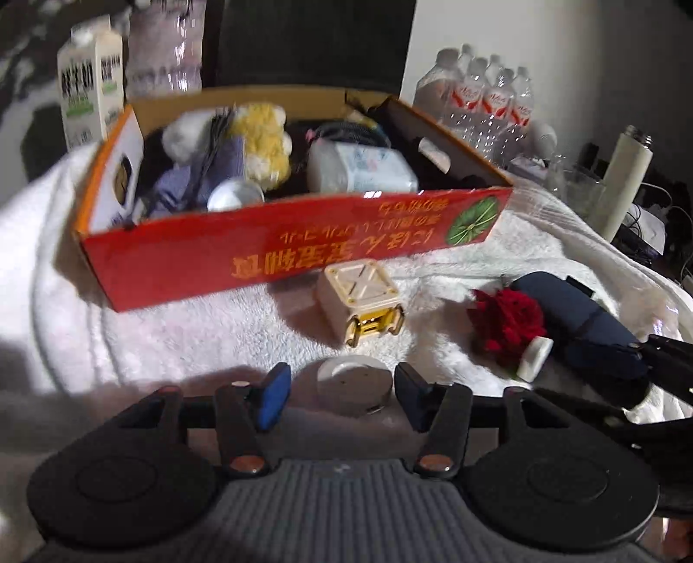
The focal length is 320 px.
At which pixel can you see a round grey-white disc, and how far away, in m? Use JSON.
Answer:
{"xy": [353, 383], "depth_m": 0.161}

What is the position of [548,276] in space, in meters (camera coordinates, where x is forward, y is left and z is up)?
(0.224, -0.165, 0.012)

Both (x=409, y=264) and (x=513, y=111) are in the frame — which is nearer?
(x=409, y=264)

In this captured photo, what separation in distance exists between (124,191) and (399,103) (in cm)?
32.3

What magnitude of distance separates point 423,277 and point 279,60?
1.098 feet

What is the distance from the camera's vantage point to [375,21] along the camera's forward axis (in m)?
0.307

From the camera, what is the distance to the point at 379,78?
0.362 meters

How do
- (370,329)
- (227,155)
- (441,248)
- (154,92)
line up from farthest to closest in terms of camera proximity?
1. (154,92)
2. (441,248)
3. (227,155)
4. (370,329)

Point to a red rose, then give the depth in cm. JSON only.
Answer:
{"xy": [506, 322], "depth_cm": 17.3}

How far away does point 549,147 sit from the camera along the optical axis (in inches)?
19.73

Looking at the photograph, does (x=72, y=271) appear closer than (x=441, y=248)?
Yes

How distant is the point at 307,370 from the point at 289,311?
0.044 m

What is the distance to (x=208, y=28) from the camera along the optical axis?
29.5 cm

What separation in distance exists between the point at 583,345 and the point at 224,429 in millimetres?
206

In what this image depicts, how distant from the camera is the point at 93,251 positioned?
13.1cm

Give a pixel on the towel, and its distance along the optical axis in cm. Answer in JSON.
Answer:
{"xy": [173, 329], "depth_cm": 17.8}

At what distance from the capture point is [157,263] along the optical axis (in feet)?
0.516

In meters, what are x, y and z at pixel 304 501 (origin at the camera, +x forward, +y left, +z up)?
(0.050, 0.007, -0.038)

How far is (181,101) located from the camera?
0.868ft

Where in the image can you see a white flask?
[623,182]

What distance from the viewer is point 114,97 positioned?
0.288 metres

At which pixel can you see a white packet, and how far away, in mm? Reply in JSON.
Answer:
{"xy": [359, 166], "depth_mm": 240}
